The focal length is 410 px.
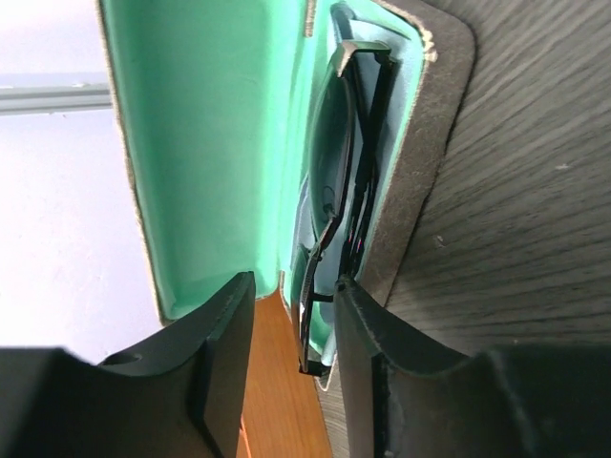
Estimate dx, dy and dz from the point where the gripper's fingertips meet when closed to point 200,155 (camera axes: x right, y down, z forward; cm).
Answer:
(-3.6, -4.9, 1.1)

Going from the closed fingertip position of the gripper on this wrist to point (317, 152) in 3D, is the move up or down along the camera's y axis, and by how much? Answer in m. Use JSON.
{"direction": "up", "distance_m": 0.046}

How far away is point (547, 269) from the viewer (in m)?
0.09

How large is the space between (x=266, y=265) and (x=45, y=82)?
612 mm

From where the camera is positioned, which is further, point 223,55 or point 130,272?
point 130,272

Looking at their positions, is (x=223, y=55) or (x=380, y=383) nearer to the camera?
(x=380, y=383)

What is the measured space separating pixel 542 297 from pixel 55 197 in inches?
27.27

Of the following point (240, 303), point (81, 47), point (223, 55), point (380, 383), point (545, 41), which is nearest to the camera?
point (380, 383)

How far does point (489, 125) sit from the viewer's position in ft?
0.33

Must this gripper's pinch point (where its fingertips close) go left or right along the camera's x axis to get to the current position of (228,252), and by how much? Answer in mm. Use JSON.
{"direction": "left", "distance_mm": 33}

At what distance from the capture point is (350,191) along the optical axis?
13.2 centimetres

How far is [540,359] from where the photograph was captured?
3.3cm

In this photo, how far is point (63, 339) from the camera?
586 millimetres

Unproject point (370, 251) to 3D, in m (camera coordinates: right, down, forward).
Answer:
(0.021, 0.007, 0.134)

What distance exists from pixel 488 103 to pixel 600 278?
0.153 feet

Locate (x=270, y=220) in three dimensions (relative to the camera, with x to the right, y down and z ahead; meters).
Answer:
(-0.017, -0.004, 0.198)

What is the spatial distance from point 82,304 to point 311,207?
0.57 metres

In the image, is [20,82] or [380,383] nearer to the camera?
[380,383]

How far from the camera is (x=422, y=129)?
0.11m

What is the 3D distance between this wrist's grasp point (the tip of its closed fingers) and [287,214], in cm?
4.5

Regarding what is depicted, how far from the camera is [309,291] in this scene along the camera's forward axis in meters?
0.16

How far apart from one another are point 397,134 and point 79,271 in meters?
0.63

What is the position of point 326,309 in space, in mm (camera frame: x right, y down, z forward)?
(9, 32, 165)

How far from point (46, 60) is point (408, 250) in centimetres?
66.4

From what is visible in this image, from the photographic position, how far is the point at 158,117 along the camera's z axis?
0.464 ft

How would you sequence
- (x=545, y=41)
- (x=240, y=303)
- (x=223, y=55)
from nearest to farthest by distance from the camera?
1. (x=545, y=41)
2. (x=240, y=303)
3. (x=223, y=55)

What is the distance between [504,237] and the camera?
0.10m
